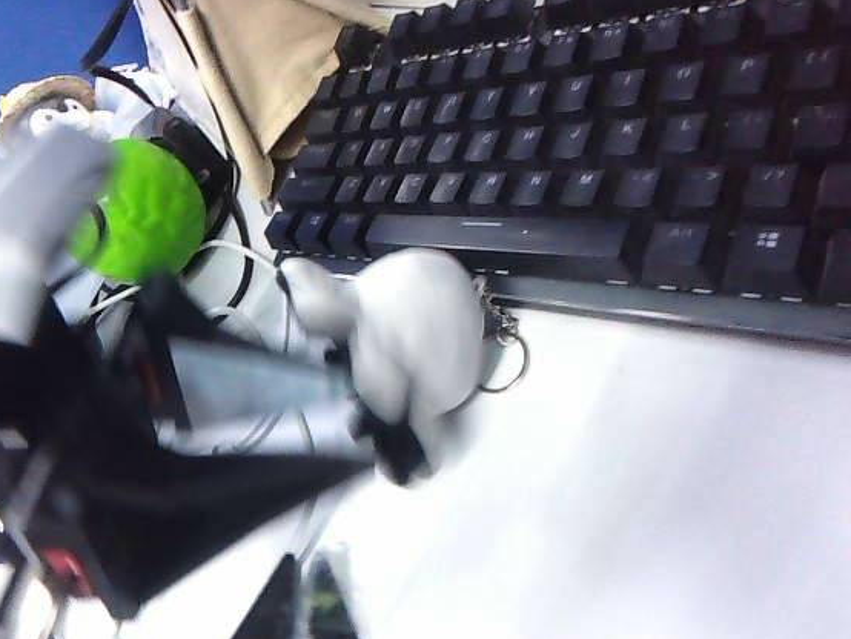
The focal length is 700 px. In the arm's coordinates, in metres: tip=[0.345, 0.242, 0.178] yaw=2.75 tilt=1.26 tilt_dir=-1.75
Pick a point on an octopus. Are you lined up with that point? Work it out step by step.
Octopus: at (398, 341)
Spot straight below the gripper: below the picture
Offset right in the picture ≈ -0.041 m
Offset up in the picture ≈ 0.098 m
Picture right, in the arm's axes = (cos(yaw), sin(yaw)) = (cos(2.75), sin(2.75)) = (-0.924, 0.382)
Picture up, in the arm's axes = (-sin(yaw), cos(yaw)) = (-0.382, -0.924)
Move = offset right * picture right + offset up * picture up = -0.041 * (-0.924, 0.382) + 0.098 * (-0.382, -0.924) = (0.000, -0.106) m
Goal = tip + move = (0.345, 0.242) + (0.000, -0.106) = (0.345, 0.136) m
Length of the move = sqrt(0.000^2 + (-0.106)^2) = 0.106 m
Lined up (within 0.02 m)? 0.106 >= 0.02, so no
